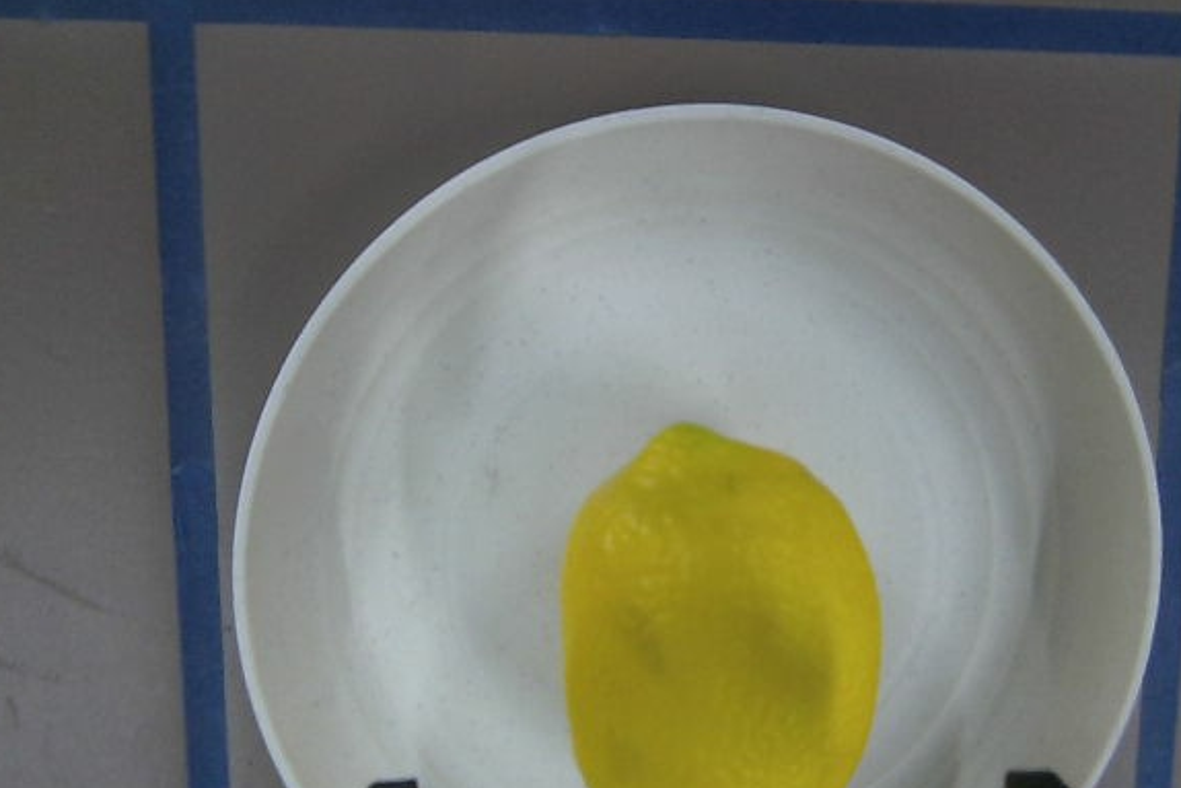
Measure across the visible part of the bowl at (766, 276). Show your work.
Actual size ≈ 19.4 cm
Opposite edges: (237, 525), (1157, 525)
Size in pixels = 1157 − 237 = 920 px
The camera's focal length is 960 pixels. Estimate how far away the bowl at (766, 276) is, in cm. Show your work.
Depth = focal length × actual size ÷ size in pixels = 960 × 19.4 ÷ 920 = 20.2 cm
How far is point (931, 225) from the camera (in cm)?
20.5
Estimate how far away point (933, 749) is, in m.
0.232
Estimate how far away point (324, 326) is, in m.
0.190
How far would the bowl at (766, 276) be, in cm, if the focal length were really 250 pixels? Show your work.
Depth = focal length × actual size ÷ size in pixels = 250 × 19.4 ÷ 920 = 5.3 cm
